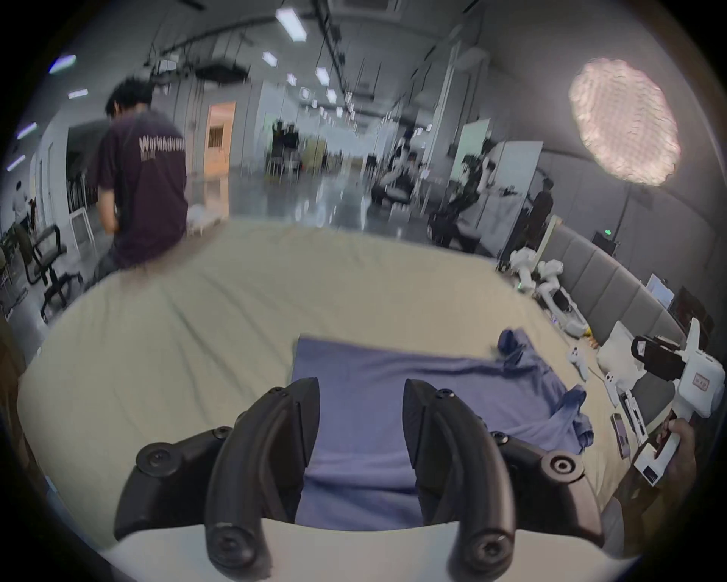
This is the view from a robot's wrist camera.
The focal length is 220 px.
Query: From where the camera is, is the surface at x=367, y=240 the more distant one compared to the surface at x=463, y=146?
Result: No.
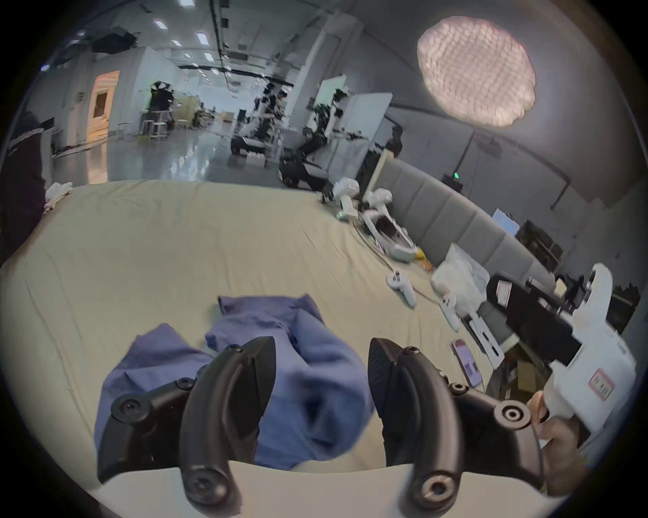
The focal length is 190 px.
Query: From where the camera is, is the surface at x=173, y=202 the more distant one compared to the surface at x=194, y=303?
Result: Yes.
